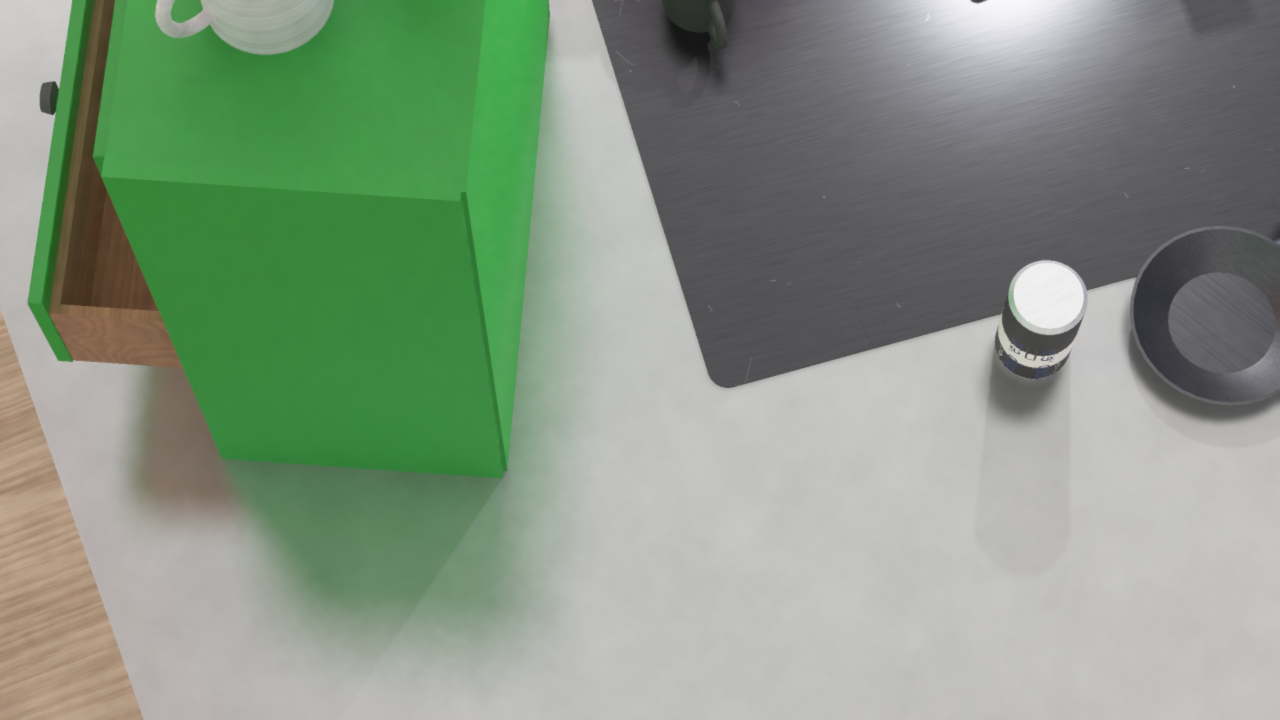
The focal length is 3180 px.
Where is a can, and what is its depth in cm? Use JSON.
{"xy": [1040, 319], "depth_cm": 263.7}
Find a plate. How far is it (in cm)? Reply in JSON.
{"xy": [1212, 314], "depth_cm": 276.4}
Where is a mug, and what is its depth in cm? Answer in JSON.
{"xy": [702, 17], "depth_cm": 282.8}
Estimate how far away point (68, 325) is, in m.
2.500
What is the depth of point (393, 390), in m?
2.518
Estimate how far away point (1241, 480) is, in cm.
271.8
